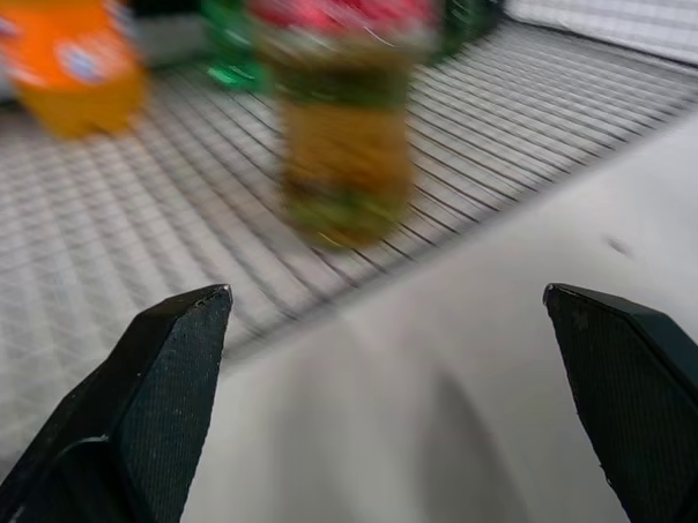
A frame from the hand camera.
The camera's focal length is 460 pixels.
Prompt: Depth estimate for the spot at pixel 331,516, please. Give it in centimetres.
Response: 10.8

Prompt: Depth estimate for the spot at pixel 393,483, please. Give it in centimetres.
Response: 11.4

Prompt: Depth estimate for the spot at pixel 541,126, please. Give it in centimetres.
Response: 25.2

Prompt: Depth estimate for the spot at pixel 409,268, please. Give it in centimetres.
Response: 17.1

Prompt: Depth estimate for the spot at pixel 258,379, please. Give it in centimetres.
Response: 13.6

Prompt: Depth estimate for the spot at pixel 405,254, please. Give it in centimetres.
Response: 17.7

